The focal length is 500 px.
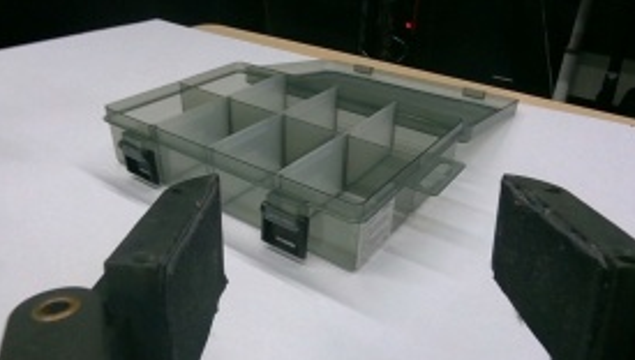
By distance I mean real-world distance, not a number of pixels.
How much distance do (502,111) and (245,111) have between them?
215mm

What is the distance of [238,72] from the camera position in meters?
0.413

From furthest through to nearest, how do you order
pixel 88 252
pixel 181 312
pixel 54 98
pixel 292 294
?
pixel 54 98 > pixel 88 252 > pixel 292 294 > pixel 181 312

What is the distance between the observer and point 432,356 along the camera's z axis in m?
0.210

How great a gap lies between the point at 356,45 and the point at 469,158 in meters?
1.609

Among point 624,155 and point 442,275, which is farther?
point 624,155

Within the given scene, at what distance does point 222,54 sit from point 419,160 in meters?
0.374

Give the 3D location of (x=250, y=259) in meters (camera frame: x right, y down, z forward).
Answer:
(-0.035, 0.042, 0.262)

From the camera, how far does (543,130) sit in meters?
0.410

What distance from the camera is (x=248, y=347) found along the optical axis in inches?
8.37

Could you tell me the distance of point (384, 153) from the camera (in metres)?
0.298

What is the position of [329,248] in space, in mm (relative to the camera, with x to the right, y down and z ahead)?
(6, 34, 251)

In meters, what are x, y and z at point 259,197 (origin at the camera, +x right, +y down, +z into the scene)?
(-0.031, 0.009, 0.271)

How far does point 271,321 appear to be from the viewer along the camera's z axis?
225mm

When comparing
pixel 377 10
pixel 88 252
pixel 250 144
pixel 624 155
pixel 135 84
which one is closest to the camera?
pixel 88 252

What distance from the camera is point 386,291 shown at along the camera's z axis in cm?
24.3

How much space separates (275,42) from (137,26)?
0.194m

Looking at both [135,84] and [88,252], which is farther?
[135,84]

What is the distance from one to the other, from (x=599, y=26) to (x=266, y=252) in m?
1.568

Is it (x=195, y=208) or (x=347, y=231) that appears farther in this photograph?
(x=347, y=231)

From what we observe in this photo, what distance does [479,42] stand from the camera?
5.947 ft

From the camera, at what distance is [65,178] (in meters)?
0.328

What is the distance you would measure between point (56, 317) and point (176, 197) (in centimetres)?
3.0
